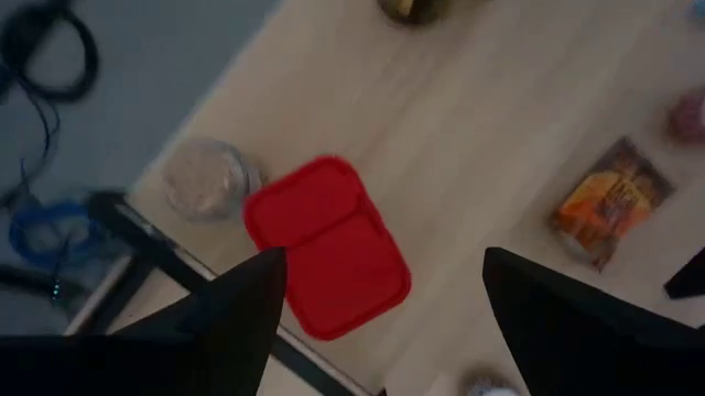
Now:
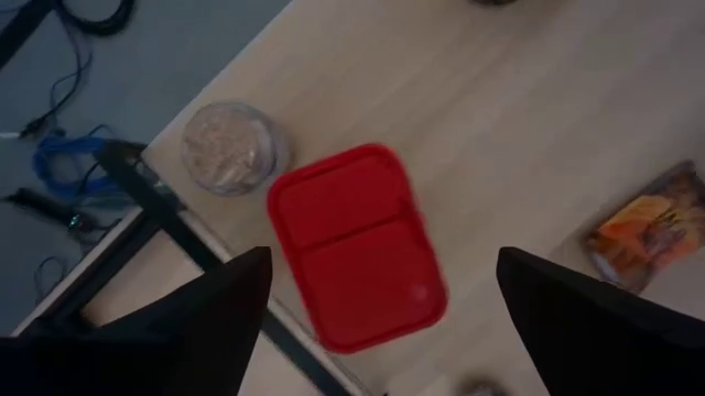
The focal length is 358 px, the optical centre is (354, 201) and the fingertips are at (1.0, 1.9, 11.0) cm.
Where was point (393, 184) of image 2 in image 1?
[350, 186]
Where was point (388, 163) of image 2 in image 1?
[344, 170]
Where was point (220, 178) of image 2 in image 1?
[201, 207]
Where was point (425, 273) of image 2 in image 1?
[387, 257]
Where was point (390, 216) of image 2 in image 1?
[350, 212]
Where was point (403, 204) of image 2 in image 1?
[360, 199]
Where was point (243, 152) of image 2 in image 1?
[219, 181]
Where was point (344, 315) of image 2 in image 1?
[322, 304]
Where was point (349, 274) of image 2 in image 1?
[322, 267]
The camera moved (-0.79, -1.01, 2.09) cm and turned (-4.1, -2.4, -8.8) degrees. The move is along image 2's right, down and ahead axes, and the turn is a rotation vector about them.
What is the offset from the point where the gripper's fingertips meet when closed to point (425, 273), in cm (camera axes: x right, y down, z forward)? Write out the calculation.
Same point in image 1: (387, 257)
Lens distortion: small
Corrected for the turn = (387, 257) rotated by (4.1, 2.4, 8.8) degrees = (395, 237)
Parallax in y = 237 - 273 = -36 px
Pixels from centre = 237 - 201 = 36 px
Depth = (focal length · move down - pixels from centre · move ahead) / parallax = (358 · (-1.01) - 36 · 2.09) / (-36) = (-361.58 - 75.24) / (-36) = -436.82 / (-36) = 12.1 cm
Right of the camera = (x - centre x) · depth / focal length = (425 - 354) · 12.1 / 358 = 2.4 cm
Down from the camera = (y - centre y) · depth / focal length = (273 - 201) · 12.1 / 358 = 2.4 cm
Offset = (right, down, depth) - fingertips = (2.4, 2.4, 12.1) - (1.0, 1.9, 11.0) = (1.4, 0.5, 1.1) cm
Is that point where the fingertips would close? maybe
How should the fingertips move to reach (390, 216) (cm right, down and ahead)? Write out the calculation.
Same point in image 1: (350, 212)
Lens distortion: small
Corrected for the turn = (350, 212) rotated by (4.1, 2.4, 8.8) degrees = (365, 187)
Parallax in y = 187 - 216 = -29 px
Pixels from centre = 187 - 201 = -14 px
Depth = (focal length · move down - pixels from centre · move ahead) / parallax = (358 · (-1.01) - (-14) · 2.09) / (-29) = (-361.58 - (-29.26)) / (-29) = -332.32 / (-29) = 11.5 cm
Right of the camera = (x - centre x) · depth / focal length = (390 - 354) · 11.5 / 358 = 1.2 cm
Down from the camera = (y - centre y) · depth / focal length = (216 - 201) · 11.5 / 358 = 0.5 cm
Offset = (right, down, depth) - fingertips = (1.2, 0.5, 11.5) - (1.0, 1.9, 11.0) = (0.2, -1.4, 0.5) cm
Is that point where the fingertips would close? maybe
